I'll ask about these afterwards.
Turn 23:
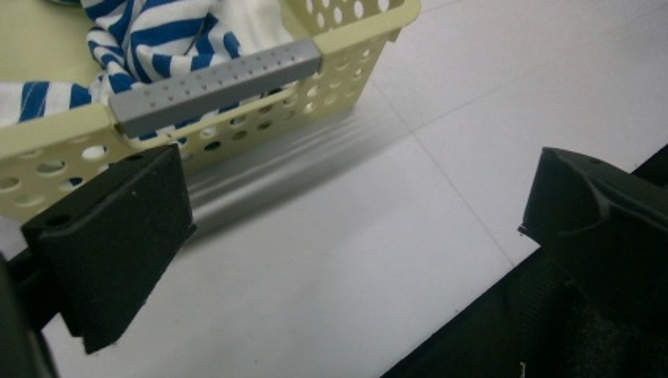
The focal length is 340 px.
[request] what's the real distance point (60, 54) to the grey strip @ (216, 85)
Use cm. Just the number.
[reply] 15.8
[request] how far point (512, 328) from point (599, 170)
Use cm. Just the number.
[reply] 15.1
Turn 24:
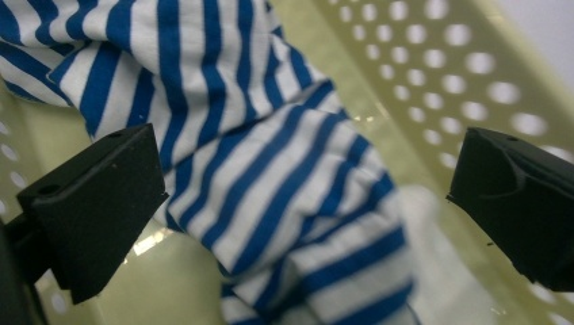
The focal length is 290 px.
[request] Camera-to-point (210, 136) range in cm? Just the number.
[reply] 13.4
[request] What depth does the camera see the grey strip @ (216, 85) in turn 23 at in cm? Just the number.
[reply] 12.2
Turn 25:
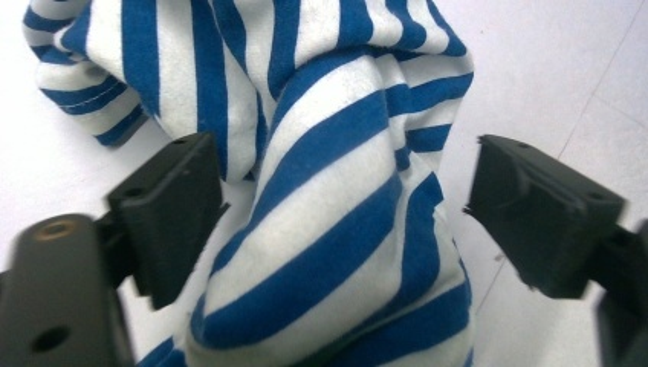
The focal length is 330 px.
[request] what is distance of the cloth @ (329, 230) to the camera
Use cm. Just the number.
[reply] 6.0
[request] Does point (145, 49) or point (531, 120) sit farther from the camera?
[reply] point (531, 120)
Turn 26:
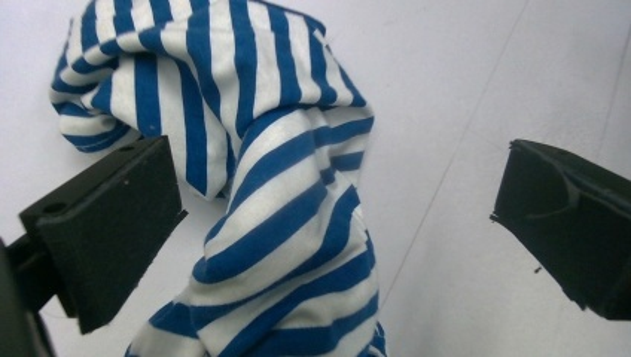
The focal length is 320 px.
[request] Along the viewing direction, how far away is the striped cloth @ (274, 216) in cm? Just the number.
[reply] 10.0
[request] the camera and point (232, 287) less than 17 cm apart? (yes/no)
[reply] Yes
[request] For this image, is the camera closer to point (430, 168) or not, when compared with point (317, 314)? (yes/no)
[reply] No
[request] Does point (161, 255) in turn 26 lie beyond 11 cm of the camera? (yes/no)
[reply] Yes
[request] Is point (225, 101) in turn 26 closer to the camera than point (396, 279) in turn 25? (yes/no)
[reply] No
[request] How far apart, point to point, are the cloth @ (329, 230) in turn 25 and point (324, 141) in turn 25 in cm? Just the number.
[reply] 1.9
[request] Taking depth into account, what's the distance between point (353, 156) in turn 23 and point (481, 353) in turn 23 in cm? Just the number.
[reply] 13.2
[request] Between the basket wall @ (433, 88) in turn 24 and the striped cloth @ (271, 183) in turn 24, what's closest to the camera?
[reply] striped cloth
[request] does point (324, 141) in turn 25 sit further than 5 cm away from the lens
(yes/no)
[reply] Yes
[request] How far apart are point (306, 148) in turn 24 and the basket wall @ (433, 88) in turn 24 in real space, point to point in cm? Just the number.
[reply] 7.4
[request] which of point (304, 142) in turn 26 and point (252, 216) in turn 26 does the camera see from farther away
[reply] point (304, 142) in turn 26
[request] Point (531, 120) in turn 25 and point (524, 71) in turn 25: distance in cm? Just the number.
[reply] 2.6
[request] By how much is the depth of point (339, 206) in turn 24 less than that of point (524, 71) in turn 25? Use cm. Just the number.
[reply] 3.5
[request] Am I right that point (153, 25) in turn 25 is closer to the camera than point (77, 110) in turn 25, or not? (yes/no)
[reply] Yes
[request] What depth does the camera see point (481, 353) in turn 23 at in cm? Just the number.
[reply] 18.2
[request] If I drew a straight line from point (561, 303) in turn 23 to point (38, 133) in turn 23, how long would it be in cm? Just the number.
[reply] 26.2
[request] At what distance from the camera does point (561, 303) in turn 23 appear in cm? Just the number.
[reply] 20.3
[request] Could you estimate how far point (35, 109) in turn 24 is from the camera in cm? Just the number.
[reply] 16.8
